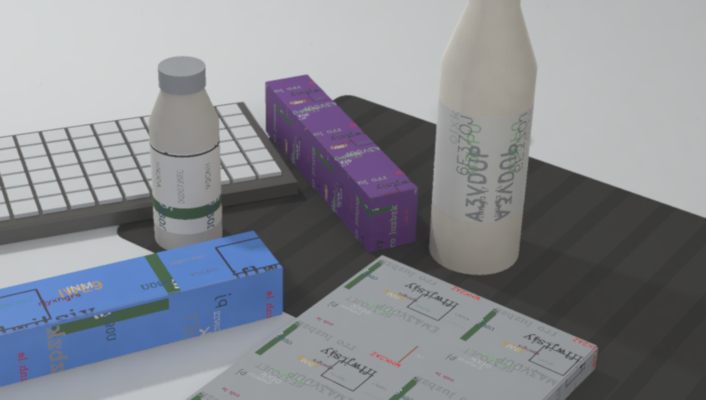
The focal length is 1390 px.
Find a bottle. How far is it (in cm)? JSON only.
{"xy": [185, 157], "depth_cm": 88.7}
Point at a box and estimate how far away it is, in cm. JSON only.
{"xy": [341, 163], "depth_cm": 94.5}
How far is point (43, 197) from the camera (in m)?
0.948
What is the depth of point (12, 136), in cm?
102.8
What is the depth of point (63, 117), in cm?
108.8
